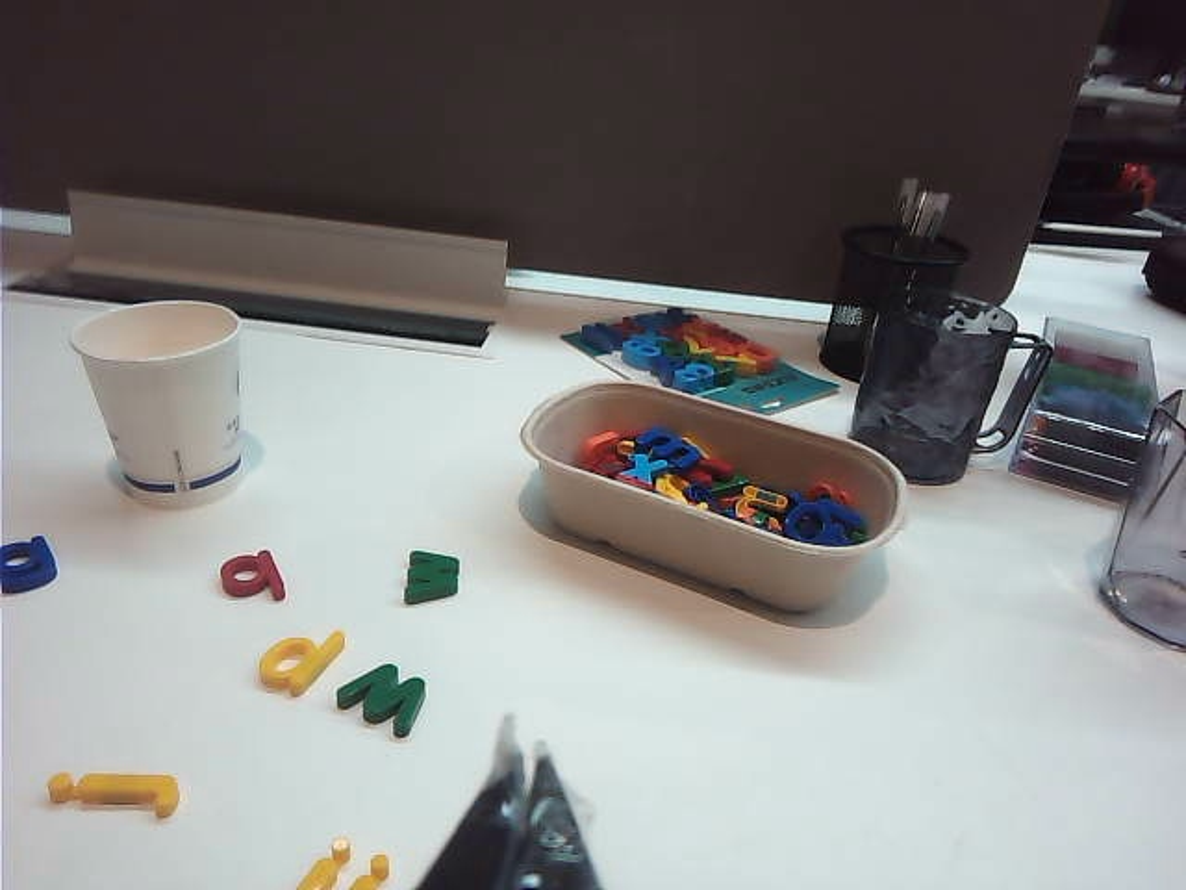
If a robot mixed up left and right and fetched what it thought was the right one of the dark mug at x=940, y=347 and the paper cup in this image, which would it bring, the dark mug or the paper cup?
the paper cup

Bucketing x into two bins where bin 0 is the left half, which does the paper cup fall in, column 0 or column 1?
column 0

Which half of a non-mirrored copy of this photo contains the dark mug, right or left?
right

